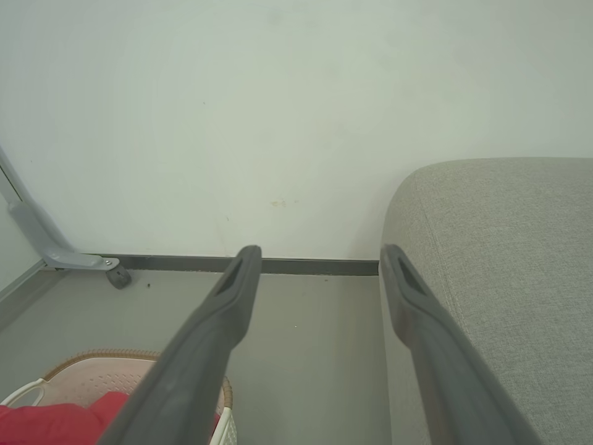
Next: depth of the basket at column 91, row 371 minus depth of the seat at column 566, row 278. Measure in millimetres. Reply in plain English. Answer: By about 258mm.
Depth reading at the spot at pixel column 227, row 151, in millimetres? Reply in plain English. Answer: 645mm.
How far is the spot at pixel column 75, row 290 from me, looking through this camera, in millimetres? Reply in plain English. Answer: Close to 846mm.
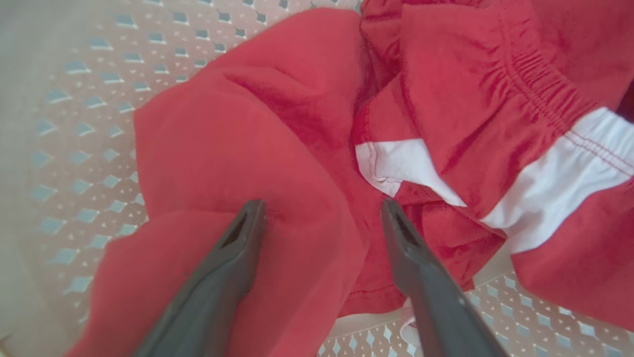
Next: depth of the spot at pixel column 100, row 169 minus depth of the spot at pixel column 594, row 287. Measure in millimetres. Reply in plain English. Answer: By about 30mm.
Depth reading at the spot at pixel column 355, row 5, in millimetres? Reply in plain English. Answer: 174mm.
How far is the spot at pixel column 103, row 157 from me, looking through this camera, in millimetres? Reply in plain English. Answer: Close to 141mm.
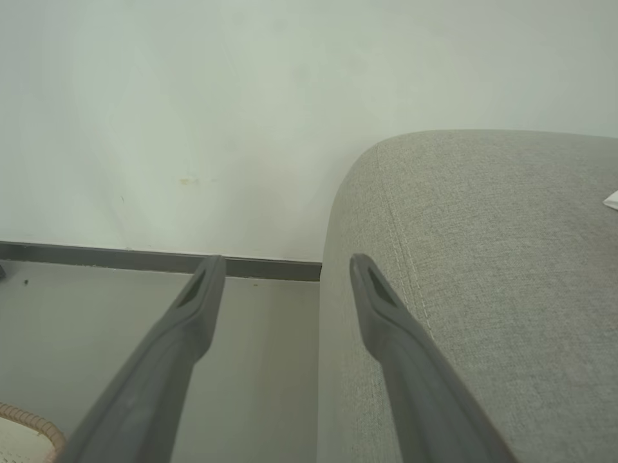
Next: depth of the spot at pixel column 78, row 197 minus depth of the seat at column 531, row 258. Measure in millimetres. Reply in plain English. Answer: By about 373mm.
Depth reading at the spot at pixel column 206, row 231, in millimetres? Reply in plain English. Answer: 576mm.
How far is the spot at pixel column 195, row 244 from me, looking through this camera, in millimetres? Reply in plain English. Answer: Close to 597mm.
